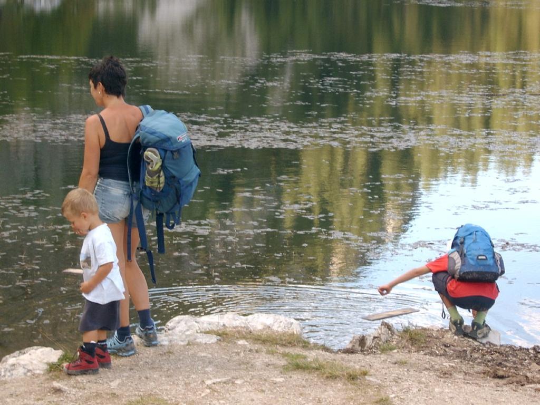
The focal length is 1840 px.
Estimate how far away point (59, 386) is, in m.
10.055
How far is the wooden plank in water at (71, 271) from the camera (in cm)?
1075.8
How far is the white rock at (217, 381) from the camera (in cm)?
1032.8
